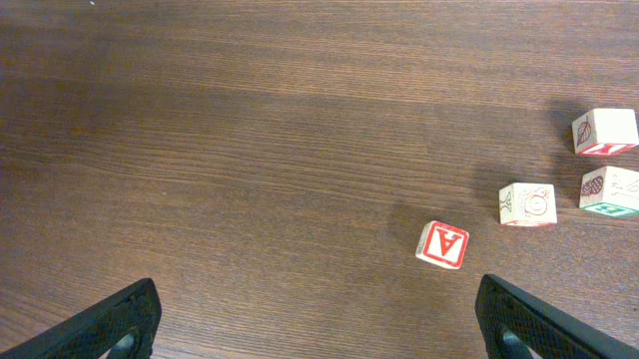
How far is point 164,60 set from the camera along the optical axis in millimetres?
374

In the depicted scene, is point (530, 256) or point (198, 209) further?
point (198, 209)

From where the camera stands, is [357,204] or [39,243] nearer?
[357,204]

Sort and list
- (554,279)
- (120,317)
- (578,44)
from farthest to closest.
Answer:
(578,44) > (554,279) > (120,317)

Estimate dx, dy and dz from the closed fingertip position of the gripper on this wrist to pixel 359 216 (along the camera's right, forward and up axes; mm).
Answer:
(38, 204, 0)

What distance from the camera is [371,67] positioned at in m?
0.341

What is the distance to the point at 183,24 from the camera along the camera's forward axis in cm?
38.6

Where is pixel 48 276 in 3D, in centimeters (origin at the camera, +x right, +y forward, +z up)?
(-26.7, 31.6, -9.5)

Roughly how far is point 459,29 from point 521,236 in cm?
22.1

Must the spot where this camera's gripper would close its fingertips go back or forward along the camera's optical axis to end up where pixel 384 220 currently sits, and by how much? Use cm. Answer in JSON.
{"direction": "forward", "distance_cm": 20.1}

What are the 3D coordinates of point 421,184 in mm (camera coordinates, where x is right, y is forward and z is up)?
(95, 302, -4)

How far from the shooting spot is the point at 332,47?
35.3 cm

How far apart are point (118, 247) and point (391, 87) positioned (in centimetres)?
31.7

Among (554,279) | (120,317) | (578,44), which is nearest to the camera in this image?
(120,317)

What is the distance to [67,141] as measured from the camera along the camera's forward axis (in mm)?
358

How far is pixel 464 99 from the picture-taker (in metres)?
0.320

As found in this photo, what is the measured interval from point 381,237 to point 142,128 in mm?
279

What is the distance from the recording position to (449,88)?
1.067ft

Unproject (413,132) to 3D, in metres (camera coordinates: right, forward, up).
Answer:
(0.092, 0.317, 0.048)

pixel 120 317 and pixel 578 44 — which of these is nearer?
pixel 120 317

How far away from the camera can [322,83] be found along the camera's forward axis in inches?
13.48

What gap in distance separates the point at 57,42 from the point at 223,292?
0.380 metres

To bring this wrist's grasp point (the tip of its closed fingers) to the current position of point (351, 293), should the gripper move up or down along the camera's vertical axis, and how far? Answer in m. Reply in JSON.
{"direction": "down", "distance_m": 0.065}

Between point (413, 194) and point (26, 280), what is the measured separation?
0.387 meters

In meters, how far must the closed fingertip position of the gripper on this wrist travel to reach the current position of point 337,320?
0.202

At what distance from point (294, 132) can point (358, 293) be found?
167 mm

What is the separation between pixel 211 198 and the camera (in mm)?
320
